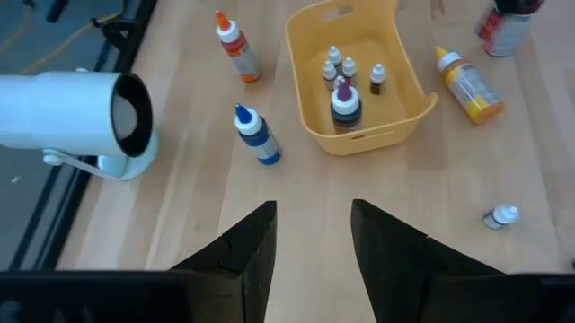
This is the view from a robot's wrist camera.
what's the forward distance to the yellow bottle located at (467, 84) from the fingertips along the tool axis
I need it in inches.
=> About 10.4 inches.
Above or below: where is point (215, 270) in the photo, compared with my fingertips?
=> Below.
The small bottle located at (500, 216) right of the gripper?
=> Yes.
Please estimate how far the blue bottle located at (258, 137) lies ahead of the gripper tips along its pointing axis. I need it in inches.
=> About 8.9 inches.
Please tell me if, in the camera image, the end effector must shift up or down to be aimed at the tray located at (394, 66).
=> Up.
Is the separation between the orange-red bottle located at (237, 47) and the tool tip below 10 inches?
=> No.
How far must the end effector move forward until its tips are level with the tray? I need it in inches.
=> About 12.6 inches.
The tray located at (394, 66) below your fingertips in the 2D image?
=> No.
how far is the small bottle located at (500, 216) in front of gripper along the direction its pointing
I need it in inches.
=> About 6.0 inches.
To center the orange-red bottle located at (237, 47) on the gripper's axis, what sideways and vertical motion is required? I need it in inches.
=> 3.3 inches to the left and 2.8 inches up.
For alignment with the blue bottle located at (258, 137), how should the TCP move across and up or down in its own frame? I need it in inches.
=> 1.9 inches to the left and 1.2 inches down.
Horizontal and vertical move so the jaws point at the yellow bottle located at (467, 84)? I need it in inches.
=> 7.9 inches to the right and 1.1 inches up.
